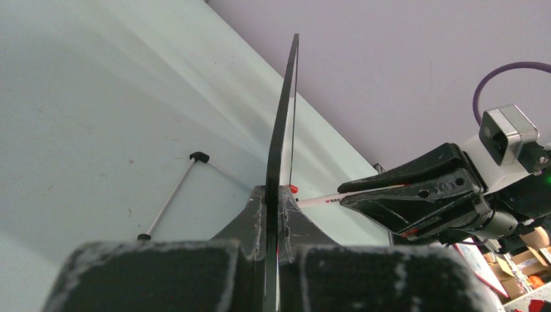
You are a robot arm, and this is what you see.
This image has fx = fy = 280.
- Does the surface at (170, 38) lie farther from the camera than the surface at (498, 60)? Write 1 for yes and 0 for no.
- 0
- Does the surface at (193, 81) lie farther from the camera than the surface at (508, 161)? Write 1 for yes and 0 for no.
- 1
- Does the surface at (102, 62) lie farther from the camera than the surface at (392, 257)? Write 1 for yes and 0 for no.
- 1
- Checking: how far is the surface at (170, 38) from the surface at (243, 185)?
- 31.4 centimeters
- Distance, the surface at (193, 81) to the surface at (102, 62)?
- 14.3 centimeters
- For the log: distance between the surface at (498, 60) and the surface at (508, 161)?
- 61.5 centimeters
